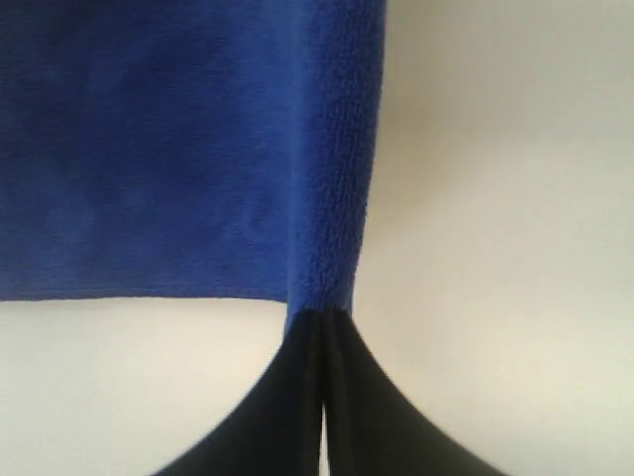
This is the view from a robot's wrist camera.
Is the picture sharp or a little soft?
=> The picture is a little soft, with blurry edges and not much fine detail.
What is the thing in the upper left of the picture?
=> a blue cloth
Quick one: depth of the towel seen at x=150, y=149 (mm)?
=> About 176mm.
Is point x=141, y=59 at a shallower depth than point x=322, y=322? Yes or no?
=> No.
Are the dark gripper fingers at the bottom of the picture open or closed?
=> Closed
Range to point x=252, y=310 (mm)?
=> About 197mm.
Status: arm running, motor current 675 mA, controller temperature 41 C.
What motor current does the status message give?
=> The motor current is 675 mA.
